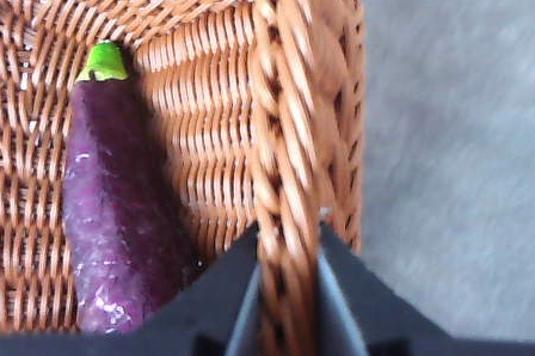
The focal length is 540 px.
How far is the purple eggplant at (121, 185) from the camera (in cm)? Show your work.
Physical size ≈ 4.3 cm
Opposite edges: (62, 193), (168, 179)
Size in the image = √((168 - 62)² + (193 - 179)²) = 107 px
Distance = focal length × physical size / size in the image = 540 × 4.3 / 107 = 21.7 cm
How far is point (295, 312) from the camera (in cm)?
10.7
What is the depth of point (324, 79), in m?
0.133
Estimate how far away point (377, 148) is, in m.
0.295
